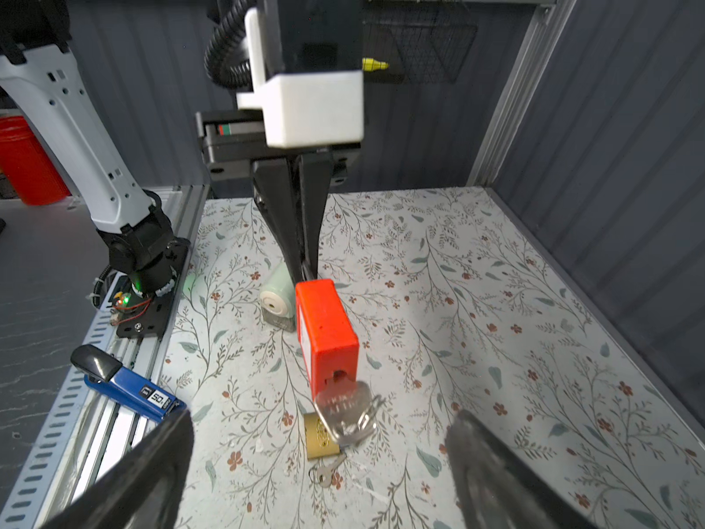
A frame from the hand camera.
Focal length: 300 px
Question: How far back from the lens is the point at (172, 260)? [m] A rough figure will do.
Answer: Around 0.53 m.

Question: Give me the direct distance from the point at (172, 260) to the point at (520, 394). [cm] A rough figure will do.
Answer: Around 61 cm.

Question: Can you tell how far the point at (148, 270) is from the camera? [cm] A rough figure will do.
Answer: Around 44 cm.

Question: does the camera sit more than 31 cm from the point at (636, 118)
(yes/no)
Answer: Yes.

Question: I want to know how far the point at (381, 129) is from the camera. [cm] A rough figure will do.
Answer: Around 71 cm.

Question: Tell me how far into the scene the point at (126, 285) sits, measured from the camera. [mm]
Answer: Around 490 mm.

